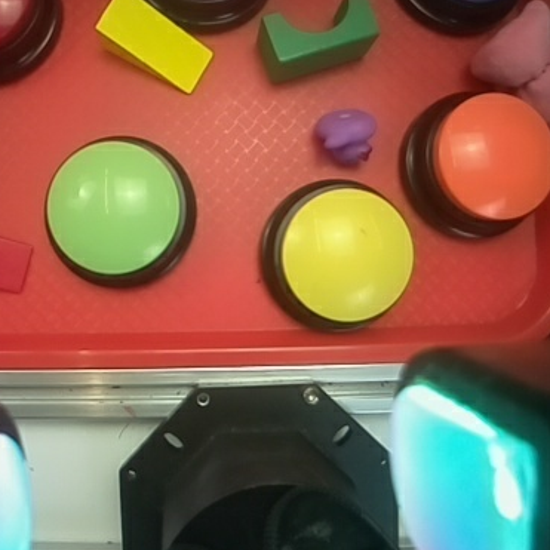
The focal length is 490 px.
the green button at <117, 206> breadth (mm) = 79
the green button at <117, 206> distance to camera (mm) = 255
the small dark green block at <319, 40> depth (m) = 0.264
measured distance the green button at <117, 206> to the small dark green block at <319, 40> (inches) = 5.6
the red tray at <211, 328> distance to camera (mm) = 288
